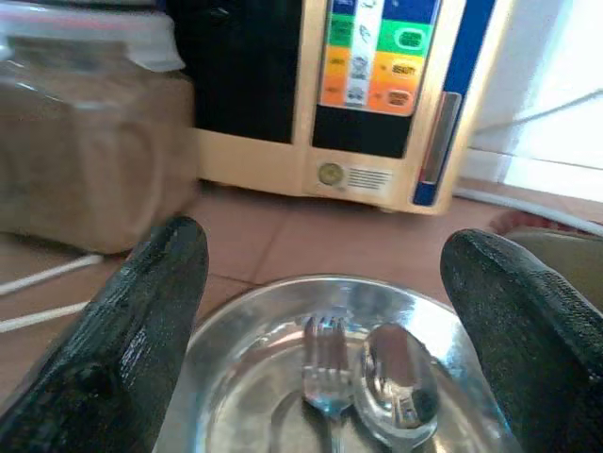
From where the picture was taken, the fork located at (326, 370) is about 190 mm away.
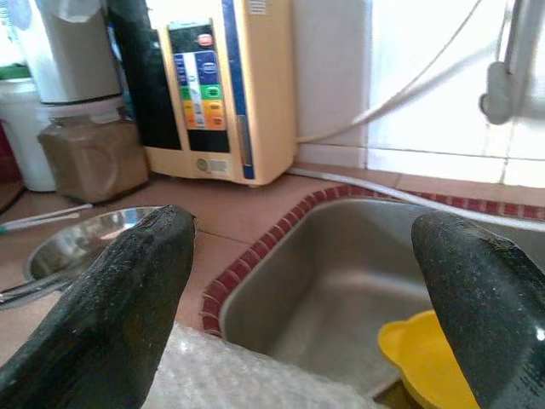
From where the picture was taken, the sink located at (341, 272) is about 525 mm away.
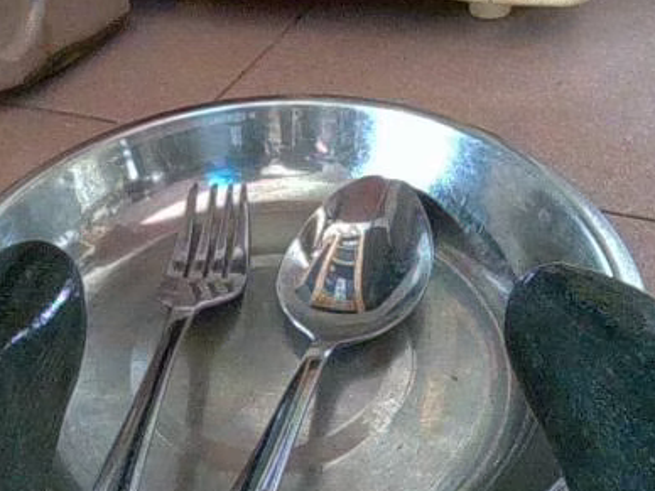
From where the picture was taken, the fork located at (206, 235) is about 203 mm away.
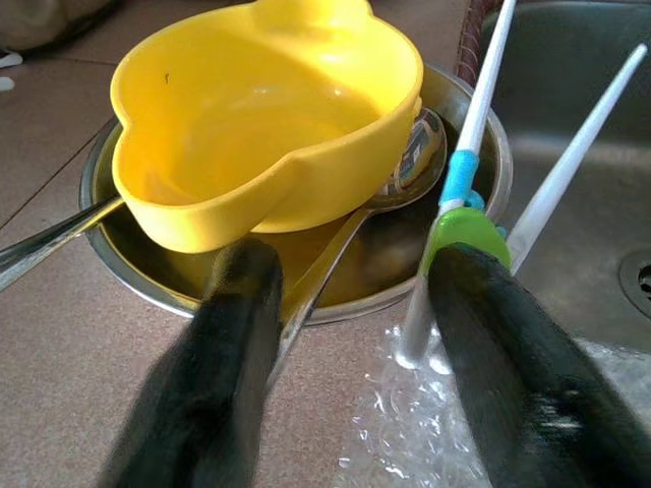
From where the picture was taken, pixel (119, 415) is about 137 mm away.
